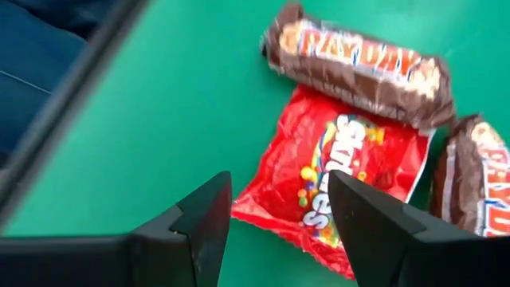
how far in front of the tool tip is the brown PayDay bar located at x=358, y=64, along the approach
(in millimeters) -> 35 millimeters.
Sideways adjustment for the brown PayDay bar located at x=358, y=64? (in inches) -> 1.6 inches to the right.
